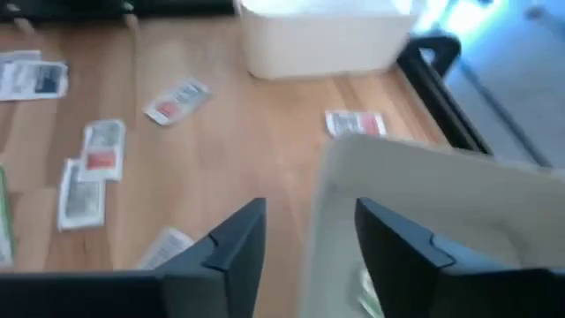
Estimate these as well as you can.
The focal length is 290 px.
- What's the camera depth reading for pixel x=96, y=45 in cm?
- 30.7 centimeters.
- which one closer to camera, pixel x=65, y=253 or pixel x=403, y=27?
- Pixel x=65, y=253.
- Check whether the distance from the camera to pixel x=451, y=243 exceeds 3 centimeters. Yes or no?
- Yes.
